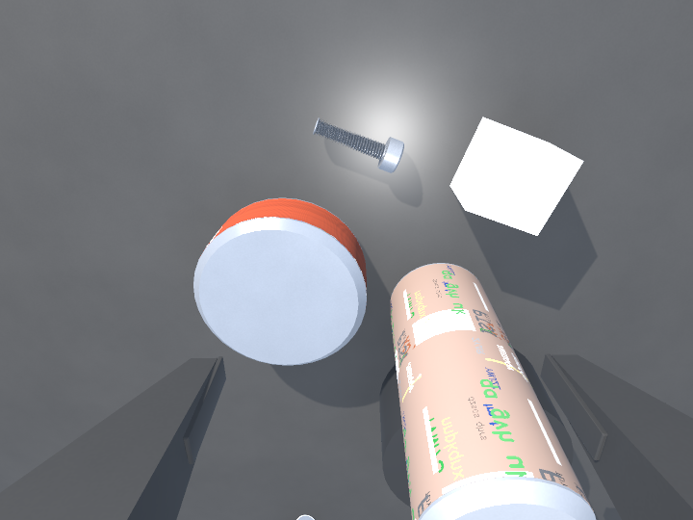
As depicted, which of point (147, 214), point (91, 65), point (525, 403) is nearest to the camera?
point (525, 403)

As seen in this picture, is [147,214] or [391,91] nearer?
[391,91]

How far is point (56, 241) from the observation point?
0.760 ft

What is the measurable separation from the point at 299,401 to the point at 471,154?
0.189 m

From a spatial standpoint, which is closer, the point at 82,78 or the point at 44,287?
the point at 82,78

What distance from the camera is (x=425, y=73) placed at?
18.7 centimetres

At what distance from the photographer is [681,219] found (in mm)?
215

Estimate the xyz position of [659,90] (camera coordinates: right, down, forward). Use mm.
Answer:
(139, -75, 187)

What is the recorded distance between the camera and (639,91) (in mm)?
188

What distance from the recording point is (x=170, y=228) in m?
0.226

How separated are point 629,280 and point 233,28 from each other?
23.8 cm

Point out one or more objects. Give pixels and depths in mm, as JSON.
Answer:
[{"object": "can", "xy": [282, 282], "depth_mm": 198}, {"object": "bolt", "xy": [372, 147], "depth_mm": 193}, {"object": "cube", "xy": [513, 176], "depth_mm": 172}]

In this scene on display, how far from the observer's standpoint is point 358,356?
262 millimetres

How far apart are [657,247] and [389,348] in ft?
0.507

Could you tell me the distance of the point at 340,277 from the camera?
0.644ft

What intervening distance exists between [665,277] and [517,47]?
151mm

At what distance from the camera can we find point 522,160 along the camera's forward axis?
0.555 ft

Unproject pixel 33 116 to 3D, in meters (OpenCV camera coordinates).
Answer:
(-0.149, -0.069, 0.201)
